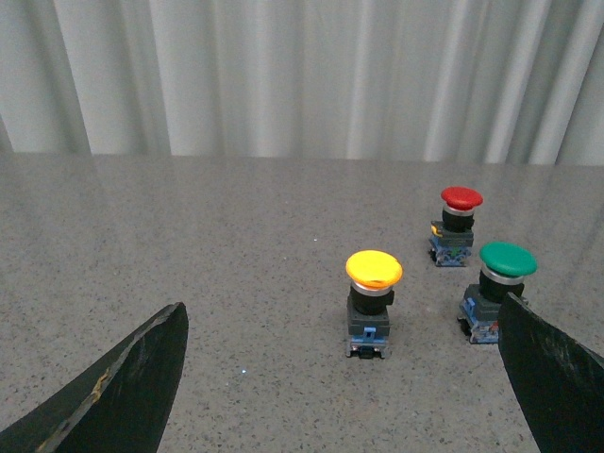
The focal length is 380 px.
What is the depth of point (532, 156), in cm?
68.8
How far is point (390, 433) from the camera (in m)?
0.23
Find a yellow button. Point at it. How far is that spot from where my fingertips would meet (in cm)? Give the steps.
Where the fingertips would meet: pixel (334, 311), depth ≈ 10.2 cm
Yellow button: pixel (374, 269), depth ≈ 25.6 cm
Ahead = object depth - fingertip depth = 25.6 - 10.2 = 15.4 cm
Right of the fingertips ≈ 4.0 cm
Down from the fingertips ≈ 0.4 cm
Distance = √(ahead² + right² + down²) = √(15.4² + 4.0² + 0.4²) = 15.9 cm
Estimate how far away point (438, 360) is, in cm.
28.3
